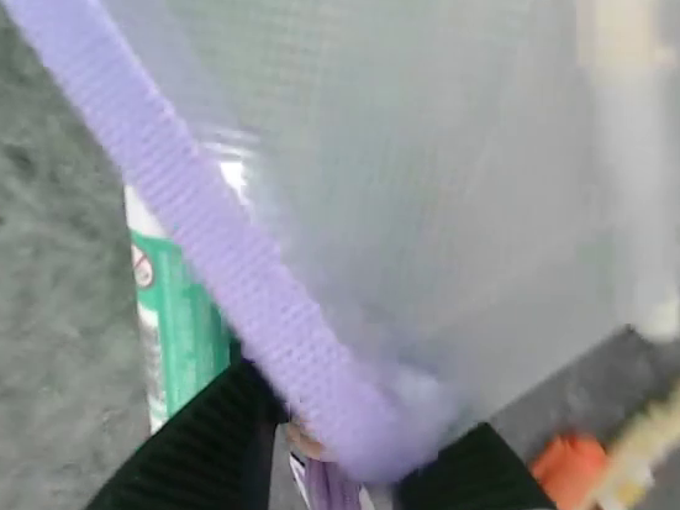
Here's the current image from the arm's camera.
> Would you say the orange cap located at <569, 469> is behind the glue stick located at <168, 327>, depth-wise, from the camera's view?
Yes.
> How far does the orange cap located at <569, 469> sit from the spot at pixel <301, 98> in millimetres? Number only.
122
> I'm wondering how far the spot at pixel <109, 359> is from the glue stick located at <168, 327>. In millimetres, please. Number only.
37
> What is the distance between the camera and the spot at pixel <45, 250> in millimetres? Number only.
136
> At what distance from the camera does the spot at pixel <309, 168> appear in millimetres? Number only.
125
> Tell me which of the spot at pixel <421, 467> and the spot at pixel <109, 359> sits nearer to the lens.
spot at pixel <421, 467>
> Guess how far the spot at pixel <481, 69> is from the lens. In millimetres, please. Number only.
116
